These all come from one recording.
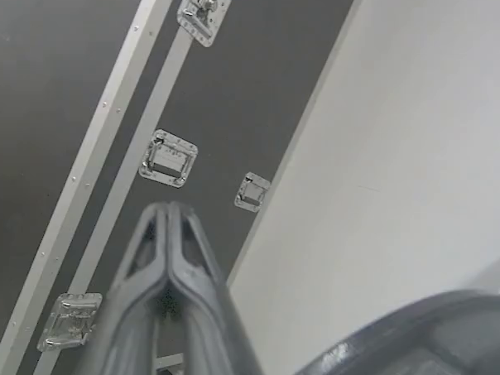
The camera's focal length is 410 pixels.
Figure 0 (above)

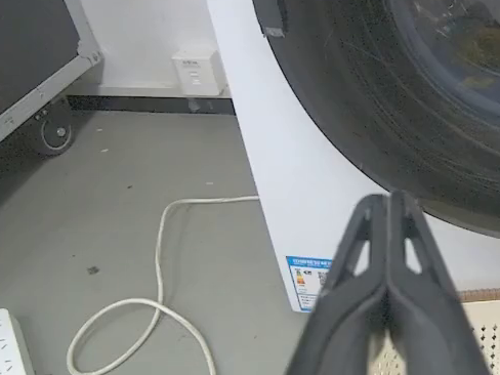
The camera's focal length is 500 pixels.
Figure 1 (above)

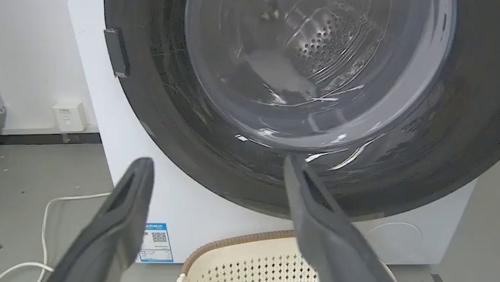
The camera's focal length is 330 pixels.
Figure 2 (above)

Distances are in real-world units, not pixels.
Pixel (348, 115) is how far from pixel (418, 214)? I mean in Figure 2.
about 234 mm
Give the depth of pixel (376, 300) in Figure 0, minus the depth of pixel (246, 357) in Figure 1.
406 mm
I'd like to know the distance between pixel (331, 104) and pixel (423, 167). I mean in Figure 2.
about 156 mm
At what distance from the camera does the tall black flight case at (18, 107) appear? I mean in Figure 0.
about 833 mm
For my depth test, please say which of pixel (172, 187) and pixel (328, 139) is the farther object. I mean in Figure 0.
pixel (328, 139)
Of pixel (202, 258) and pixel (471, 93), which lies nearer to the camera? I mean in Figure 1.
pixel (471, 93)
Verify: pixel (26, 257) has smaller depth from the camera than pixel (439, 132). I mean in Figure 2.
no
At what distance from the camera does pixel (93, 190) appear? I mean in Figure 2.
about 928 mm
